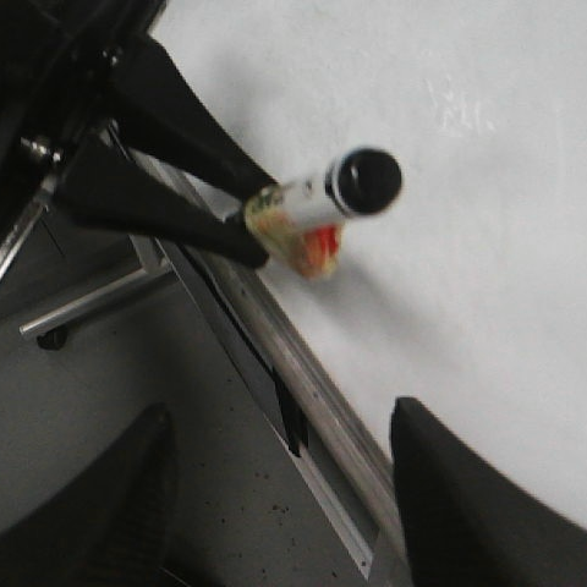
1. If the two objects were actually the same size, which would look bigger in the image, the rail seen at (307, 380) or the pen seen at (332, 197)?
The pen
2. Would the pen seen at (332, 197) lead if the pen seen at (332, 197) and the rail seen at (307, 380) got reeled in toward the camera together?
Yes
